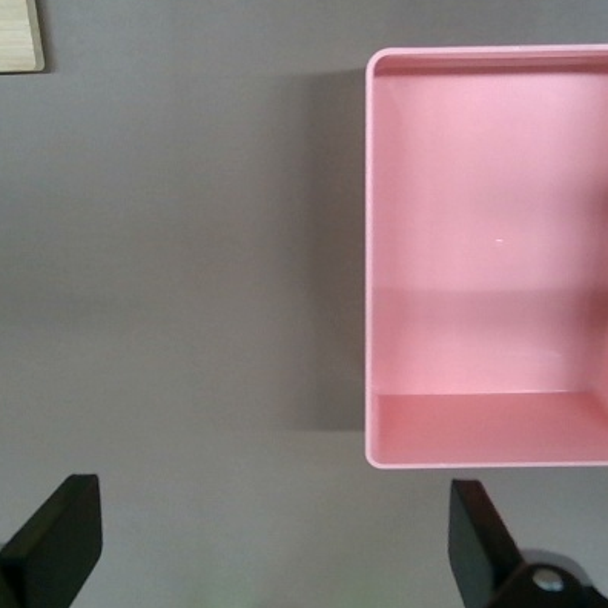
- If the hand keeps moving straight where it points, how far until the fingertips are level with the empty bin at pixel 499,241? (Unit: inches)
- about 14.2 in
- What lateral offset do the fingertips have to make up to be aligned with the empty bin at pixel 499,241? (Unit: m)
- 0.171 m right
